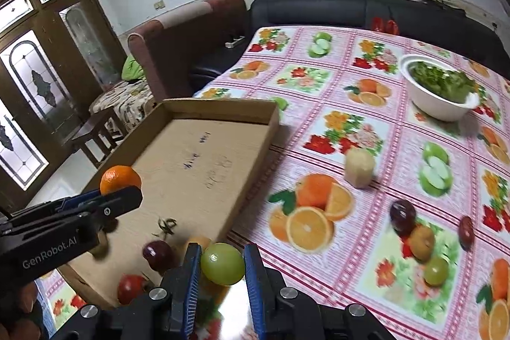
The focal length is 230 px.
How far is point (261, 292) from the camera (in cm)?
7.6
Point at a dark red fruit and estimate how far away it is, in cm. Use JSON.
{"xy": [159, 254], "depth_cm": 19.5}
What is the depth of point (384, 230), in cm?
16.7
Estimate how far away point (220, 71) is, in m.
1.177
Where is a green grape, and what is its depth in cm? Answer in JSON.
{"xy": [221, 261], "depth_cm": 11.1}
